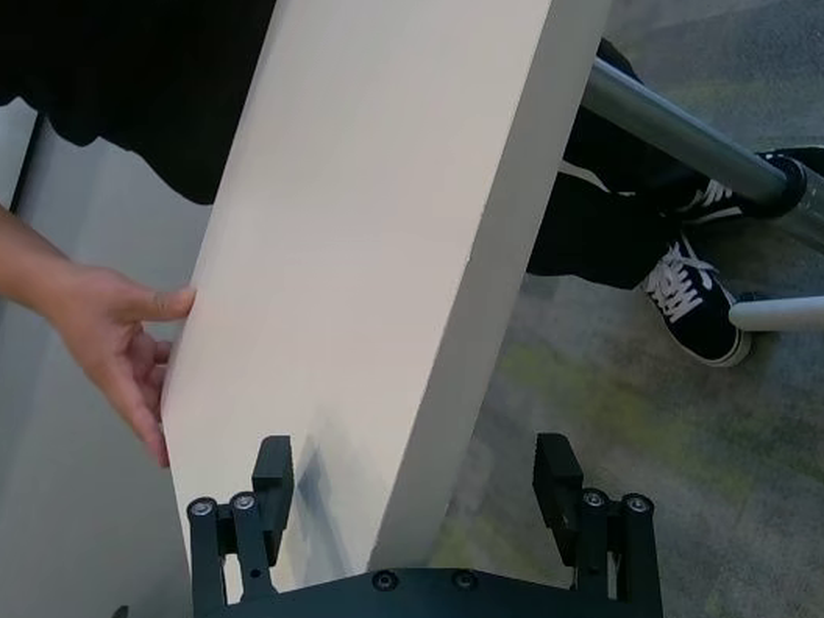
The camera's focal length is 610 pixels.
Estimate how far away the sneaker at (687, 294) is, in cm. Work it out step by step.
Actual size ≈ 18.1 cm
Edge pixels: (663, 257), (733, 364)
Apparent size = √((733 − 663)² + (364 − 257)²) = 128 px
Distance = focal length × actual size ÷ apparent size = 610 × 18.1 ÷ 128 = 86.3 cm
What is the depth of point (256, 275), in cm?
29.6
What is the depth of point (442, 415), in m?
0.134
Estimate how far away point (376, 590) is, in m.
0.108
